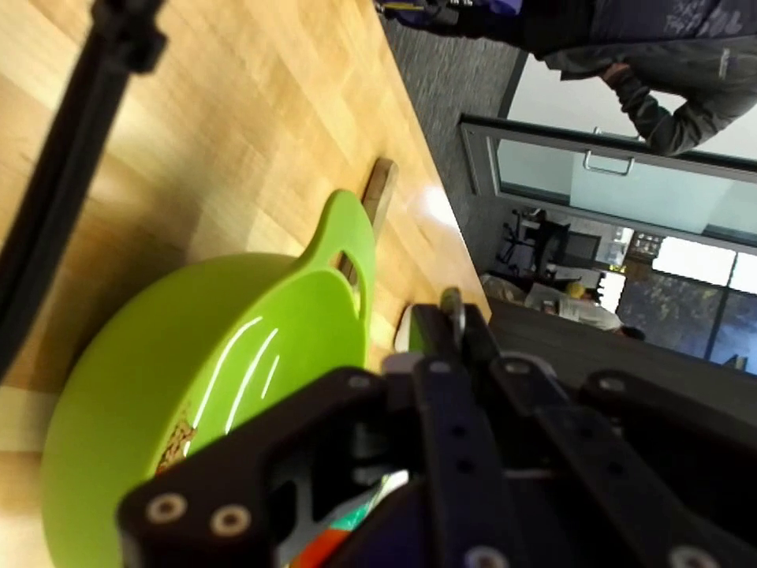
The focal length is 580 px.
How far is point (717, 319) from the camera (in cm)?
451.4
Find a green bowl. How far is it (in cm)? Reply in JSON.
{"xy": [244, 300], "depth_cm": 21.9}
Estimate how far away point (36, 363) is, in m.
0.243
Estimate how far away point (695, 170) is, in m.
3.073
